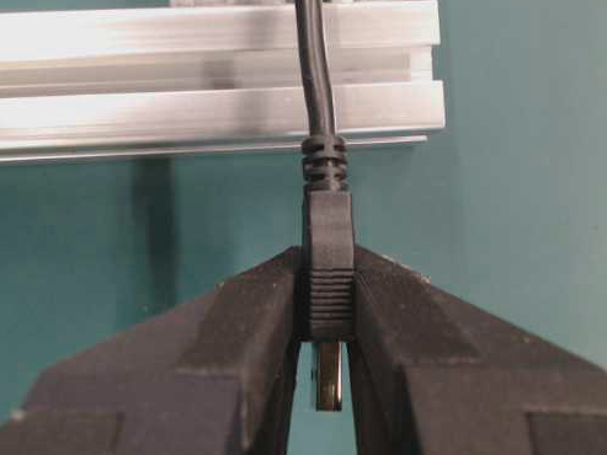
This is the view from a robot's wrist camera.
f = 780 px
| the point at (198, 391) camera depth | 76 millimetres |
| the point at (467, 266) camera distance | 202 millimetres |
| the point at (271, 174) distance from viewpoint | 198 millimetres |
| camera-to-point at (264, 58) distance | 175 millimetres |
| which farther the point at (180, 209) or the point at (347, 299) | The point at (180, 209) |
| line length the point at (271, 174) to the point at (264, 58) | 33 millimetres |
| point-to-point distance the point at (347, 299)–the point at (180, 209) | 73 millimetres |
